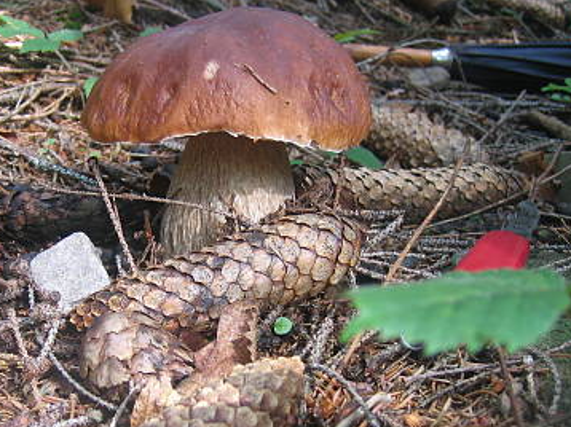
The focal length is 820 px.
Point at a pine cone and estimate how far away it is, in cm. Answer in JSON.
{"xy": [412, 188], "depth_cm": 40.8}
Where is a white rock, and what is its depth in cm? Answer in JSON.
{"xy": [69, 271], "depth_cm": 35.2}
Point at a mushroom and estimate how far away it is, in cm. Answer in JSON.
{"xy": [230, 110], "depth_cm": 31.7}
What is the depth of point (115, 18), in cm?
56.8
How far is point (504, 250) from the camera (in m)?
0.26
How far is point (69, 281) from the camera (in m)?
0.35
